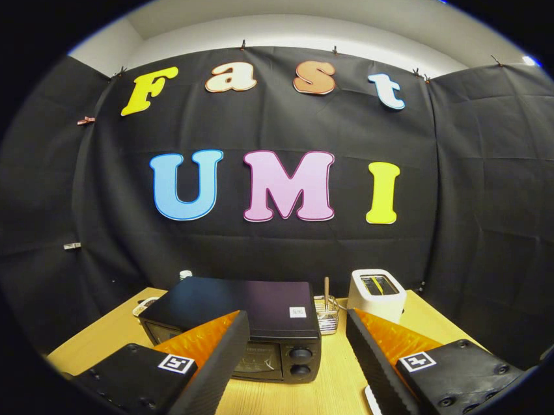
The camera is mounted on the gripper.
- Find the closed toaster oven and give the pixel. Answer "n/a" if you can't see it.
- <278, 315>
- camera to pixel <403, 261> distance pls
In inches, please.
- 33 inches
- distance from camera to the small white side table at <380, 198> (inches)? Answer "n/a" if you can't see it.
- n/a
